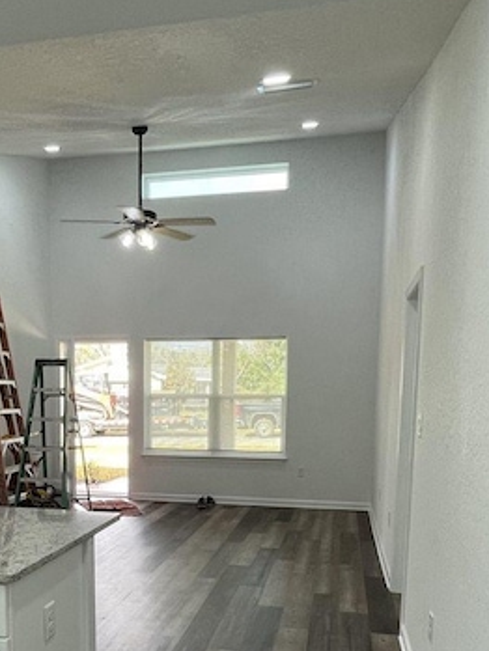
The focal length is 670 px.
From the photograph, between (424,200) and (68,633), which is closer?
(68,633)

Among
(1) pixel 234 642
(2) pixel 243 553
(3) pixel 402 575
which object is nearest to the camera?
(1) pixel 234 642

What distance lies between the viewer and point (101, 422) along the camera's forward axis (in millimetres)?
7931

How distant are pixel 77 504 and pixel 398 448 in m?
4.00

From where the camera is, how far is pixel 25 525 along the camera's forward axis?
89.4 inches

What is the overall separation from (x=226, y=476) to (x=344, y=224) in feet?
9.73

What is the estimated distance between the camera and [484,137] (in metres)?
2.40

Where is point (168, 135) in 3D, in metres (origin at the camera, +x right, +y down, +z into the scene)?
(-0.76, -1.70, 6.82)

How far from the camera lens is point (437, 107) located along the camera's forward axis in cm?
368

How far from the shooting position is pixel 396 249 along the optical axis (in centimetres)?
555

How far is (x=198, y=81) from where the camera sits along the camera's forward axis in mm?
4721

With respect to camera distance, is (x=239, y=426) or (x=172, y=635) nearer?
(x=172, y=635)

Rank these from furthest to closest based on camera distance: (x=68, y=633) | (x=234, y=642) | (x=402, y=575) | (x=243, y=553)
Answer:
(x=243, y=553), (x=402, y=575), (x=234, y=642), (x=68, y=633)

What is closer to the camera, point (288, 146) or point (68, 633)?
point (68, 633)

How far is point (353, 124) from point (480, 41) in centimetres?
426

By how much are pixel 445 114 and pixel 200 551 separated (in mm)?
3557

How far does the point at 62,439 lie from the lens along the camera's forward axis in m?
7.61

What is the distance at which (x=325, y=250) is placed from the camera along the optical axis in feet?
24.5

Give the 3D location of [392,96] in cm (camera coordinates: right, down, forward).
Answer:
(103, -157, 546)

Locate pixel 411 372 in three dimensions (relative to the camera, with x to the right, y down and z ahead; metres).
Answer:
(1.00, 0.34, 4.24)

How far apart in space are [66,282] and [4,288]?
3.26ft

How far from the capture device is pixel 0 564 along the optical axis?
5.85 ft

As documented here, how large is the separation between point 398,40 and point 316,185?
3556 millimetres
